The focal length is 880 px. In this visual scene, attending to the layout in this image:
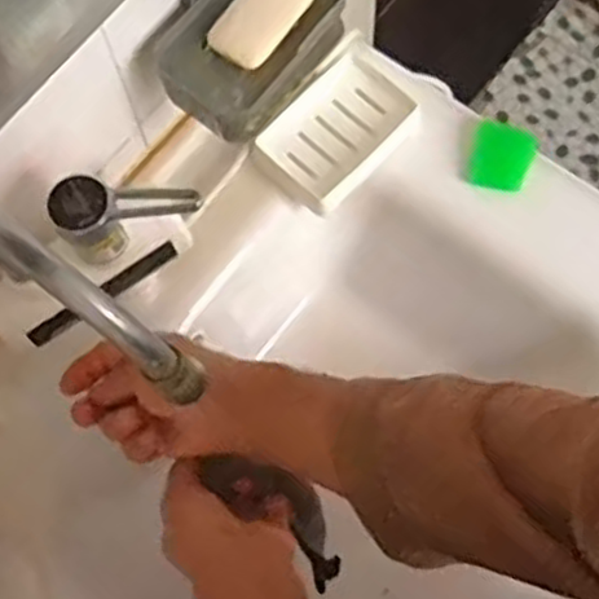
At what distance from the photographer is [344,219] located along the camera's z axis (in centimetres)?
75.5

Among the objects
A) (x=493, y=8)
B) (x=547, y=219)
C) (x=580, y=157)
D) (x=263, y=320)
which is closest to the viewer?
(x=547, y=219)

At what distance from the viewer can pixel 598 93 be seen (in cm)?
166.1

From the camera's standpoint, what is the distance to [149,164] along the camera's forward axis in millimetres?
746

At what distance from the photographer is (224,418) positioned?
53.5 centimetres

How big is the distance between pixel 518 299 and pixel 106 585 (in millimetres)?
395

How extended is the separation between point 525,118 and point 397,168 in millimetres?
1006

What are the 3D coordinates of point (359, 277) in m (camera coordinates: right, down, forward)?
(0.053, -0.020, 0.786)

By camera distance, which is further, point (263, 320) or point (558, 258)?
point (263, 320)

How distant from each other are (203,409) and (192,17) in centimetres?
27.8

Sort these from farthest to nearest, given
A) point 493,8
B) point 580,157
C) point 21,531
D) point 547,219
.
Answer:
point 493,8 → point 580,157 → point 547,219 → point 21,531

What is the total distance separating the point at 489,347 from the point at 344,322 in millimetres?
132

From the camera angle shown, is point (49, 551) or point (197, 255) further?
point (197, 255)

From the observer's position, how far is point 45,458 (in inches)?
26.32

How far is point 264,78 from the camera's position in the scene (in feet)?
2.03

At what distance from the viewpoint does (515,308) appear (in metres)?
0.74

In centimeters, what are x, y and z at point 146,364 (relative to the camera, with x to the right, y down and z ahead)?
(-8.0, 3.4, 46.3)

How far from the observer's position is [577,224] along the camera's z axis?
710mm

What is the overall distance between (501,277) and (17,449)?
40.7 centimetres

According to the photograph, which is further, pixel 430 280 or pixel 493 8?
pixel 493 8

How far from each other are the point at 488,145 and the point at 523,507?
0.41m

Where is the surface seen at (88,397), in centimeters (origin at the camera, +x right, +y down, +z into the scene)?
(-14.3, 6.7, 60.0)

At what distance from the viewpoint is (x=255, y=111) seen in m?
0.63
